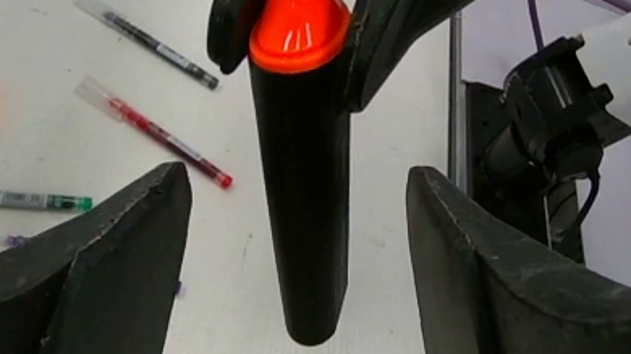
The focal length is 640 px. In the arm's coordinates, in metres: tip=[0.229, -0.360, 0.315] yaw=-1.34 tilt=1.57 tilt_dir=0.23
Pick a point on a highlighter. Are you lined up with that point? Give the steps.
Highlighter: at (306, 199)
Spot straight below the gripper: (295, 179)
Error right in the image ≈ -0.003 m
Error up in the image ≈ -0.018 m
Image right, in the arm's axes = (cos(yaw), sin(yaw)) = (cos(-1.34), sin(-1.34)) = (0.229, -0.973)
Image up, in the arm's axes = (-sin(yaw), cos(yaw)) = (0.973, 0.229)
Move = error right * image right + error up * image up = -0.003 * (0.229, -0.973) + (-0.018) * (0.973, 0.229) = (-0.018, -0.001) m
Goal = tip + move = (0.229, -0.360) + (-0.018, -0.001) = (0.211, -0.361) m
Distance to move = sqrt((-0.018)^2 + (-0.001)^2) = 0.018 m
Lined up (within 0.02 m)? 0.018 < 0.02, so yes
